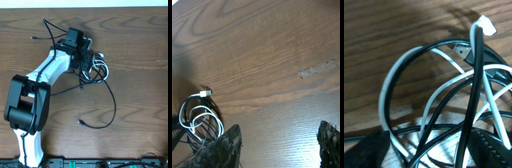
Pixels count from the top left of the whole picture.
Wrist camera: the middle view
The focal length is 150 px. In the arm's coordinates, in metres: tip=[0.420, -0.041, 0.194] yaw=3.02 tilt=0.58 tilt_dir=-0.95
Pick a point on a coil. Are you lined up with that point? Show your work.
Coil: at (198, 114)
Spot straight below the gripper: (320, 101)
Offset right in the image ≈ -0.324 m
Offset up in the image ≈ -0.057 m
Image right, in the arm's axes = (cos(yaw), sin(yaw)) = (cos(3.02), sin(3.02)) = (-0.993, 0.121)
Image up, in the arm's axes = (-sin(yaw), cos(yaw)) = (-0.121, -0.993)
Move = offset right × image right + offset up × image up = -0.324 × (-0.993, 0.121) + (-0.057) × (-0.121, -0.993) = (0.329, 0.017) m
New position = tip + move = (0.420, -0.041) + (0.329, 0.017) = (0.749, -0.024) m
Length of the move = √(0.329² + 0.017²) = 0.329 m
Lined up (within 0.02 m)? 0.329 ≥ 0.02, so no
